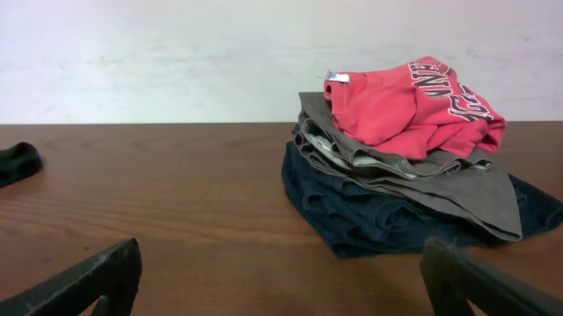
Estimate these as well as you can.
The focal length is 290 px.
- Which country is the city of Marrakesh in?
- Morocco
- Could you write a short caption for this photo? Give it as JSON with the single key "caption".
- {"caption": "A loose pile of folded fabric on a brown wooden table"}
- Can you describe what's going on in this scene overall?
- A stack of crumpled cloth in red, grey and dark blue sits on a brown wooden surface in front of a pale wall. Dark gripper fingers reach in from the lower corners, and a bit of something dark is visible at the left edge.
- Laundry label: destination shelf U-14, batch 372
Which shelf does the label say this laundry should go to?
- Shelf U-14
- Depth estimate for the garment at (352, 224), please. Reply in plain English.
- The camera is 0.300 m from the garment at (352, 224).
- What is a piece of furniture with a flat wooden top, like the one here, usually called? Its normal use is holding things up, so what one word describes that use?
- Support
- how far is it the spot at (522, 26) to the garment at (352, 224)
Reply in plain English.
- Roughly 0.500 m in a straight line.
